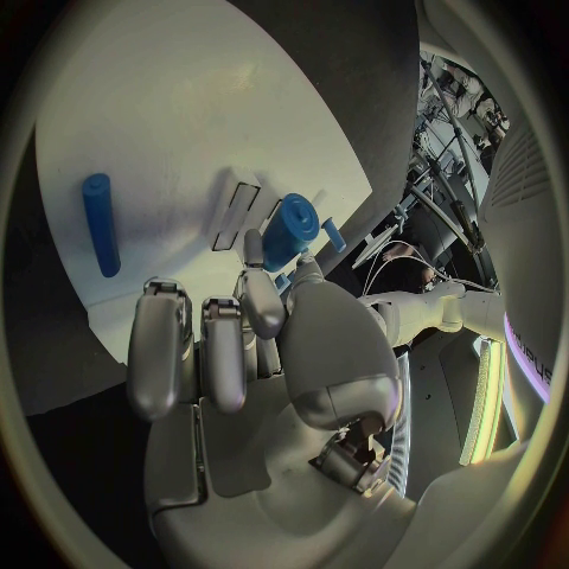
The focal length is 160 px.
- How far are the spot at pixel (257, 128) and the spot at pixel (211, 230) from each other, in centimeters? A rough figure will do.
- roughly 7 cm
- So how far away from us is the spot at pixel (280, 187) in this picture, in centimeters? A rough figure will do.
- Estimated at 13 cm.
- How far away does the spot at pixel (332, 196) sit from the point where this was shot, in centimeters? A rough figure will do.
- Approximately 20 cm.
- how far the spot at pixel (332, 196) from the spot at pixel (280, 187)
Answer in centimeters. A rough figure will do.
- Close to 10 cm.
